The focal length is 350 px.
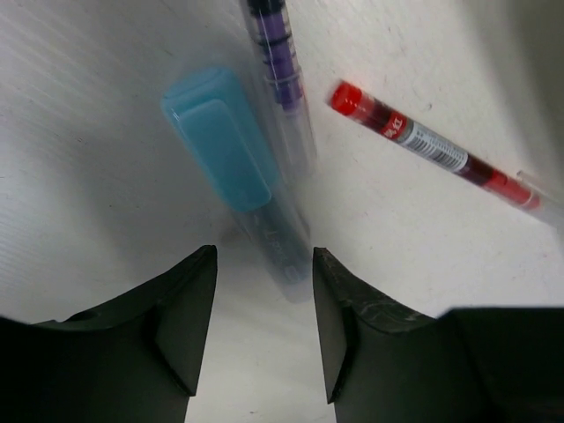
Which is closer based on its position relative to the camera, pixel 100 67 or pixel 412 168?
pixel 100 67

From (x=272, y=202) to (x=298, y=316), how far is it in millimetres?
101

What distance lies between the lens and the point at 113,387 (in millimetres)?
61

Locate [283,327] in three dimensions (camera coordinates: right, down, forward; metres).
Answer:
(0.005, 0.068, 0.210)

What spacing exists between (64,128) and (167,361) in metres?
0.08

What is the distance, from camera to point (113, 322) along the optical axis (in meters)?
0.07

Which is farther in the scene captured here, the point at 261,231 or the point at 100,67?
the point at 261,231

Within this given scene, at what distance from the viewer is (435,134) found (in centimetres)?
12.3

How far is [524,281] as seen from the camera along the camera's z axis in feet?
0.71

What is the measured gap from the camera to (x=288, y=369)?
25.3cm

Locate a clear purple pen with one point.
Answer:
(282, 62)

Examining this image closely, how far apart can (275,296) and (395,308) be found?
0.366ft

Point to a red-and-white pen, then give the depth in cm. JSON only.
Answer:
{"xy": [432, 150], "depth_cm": 12.4}

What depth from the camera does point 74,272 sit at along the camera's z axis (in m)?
0.15

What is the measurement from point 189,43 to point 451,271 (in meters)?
0.18

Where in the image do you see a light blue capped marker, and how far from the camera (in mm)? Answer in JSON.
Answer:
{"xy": [220, 150], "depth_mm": 105}

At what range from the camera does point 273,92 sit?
10.7 cm

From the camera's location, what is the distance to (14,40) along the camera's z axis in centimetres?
9.0

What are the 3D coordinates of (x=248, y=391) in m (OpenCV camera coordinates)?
(-0.021, 0.139, 0.269)

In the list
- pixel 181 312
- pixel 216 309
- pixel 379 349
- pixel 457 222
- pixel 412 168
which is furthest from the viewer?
pixel 216 309
